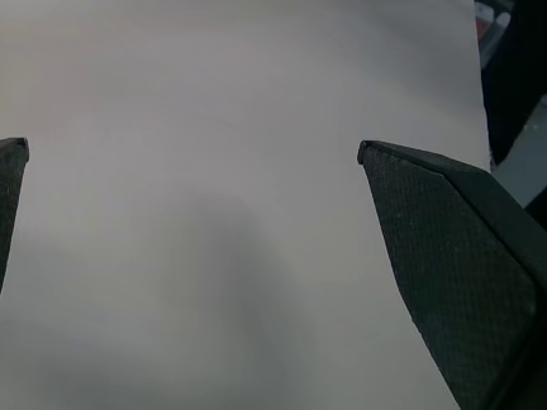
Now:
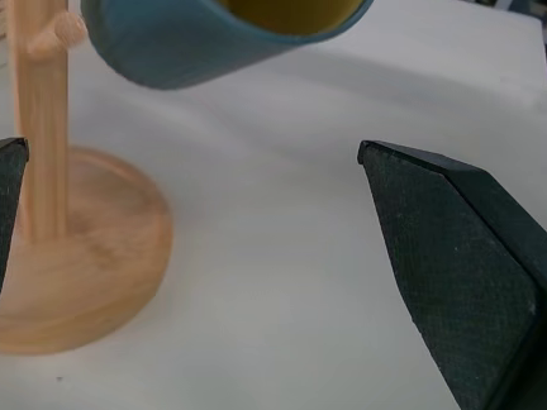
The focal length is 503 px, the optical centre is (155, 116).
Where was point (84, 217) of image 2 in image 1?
out of view
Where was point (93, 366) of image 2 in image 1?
out of view
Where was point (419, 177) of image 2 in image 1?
on the gripper
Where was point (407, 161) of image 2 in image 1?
on the gripper
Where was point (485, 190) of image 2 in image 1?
on the gripper
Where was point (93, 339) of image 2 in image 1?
out of view
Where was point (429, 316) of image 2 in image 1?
on the gripper
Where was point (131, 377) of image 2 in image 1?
out of view
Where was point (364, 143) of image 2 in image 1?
on the gripper
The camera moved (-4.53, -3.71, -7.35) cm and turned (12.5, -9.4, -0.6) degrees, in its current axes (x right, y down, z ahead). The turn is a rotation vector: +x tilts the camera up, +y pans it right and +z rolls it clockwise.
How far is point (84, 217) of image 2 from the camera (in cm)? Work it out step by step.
Match in image 1: out of view, so can't triangulate
Depth ≈ 25.0 cm
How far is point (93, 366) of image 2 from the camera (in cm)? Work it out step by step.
Match in image 1: out of view, so can't triangulate
Depth ≈ 20.1 cm
